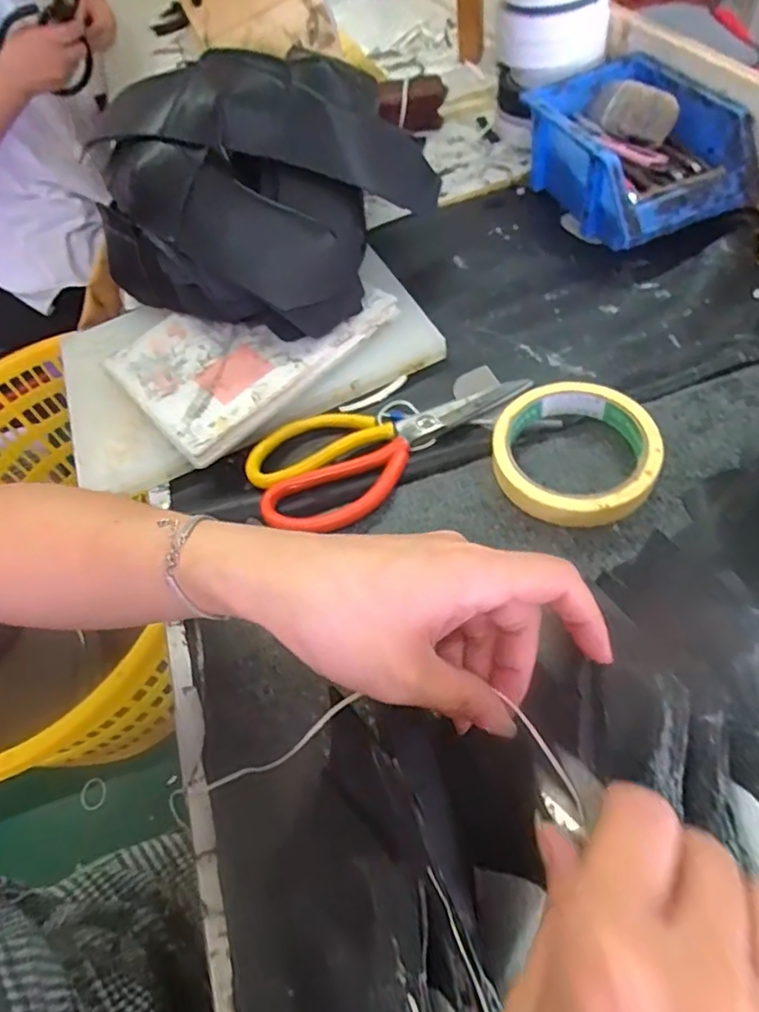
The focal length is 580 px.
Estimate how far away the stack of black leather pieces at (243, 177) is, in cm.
47.6
